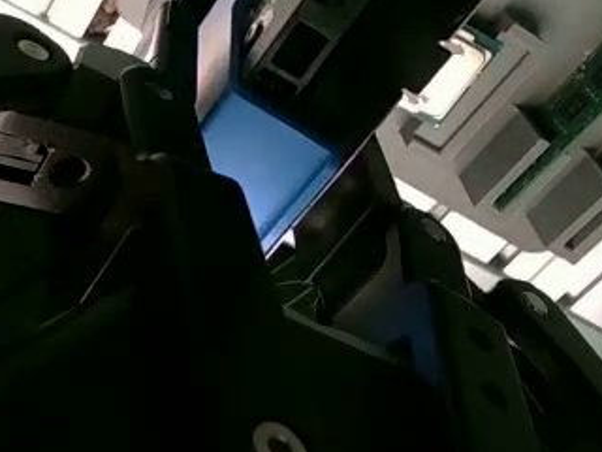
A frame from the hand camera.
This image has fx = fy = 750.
> How far from the camera would you say the spot at (277, 377) is? Answer in cm.
7.5
> From the camera, how far is the spot at (554, 355)? Answer in cm.
12.1
> What depth would a depth sensor at the camera report for the spot at (484, 44)? Answer in cm.
26.3
> From this vantage point, how far off is the spot at (79, 38)? Answer in cm.
26.6
> Compute the depth of the spot at (170, 174) in camera coordinates. Answer in cm.
9.3
